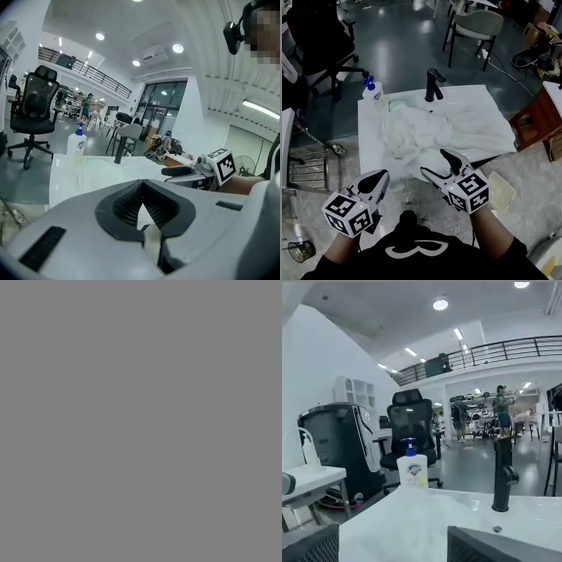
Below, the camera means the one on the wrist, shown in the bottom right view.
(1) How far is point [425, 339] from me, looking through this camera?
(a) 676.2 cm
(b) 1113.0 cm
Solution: a
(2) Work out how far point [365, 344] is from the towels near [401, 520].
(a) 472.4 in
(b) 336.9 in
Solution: b
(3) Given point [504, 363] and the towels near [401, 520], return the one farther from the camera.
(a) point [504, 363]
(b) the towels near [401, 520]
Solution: a
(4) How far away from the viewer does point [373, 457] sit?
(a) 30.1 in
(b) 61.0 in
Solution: b
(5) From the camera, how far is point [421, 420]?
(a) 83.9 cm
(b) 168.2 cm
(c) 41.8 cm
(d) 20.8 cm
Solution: b
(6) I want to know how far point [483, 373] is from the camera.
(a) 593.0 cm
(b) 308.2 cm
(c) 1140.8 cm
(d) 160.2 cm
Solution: a
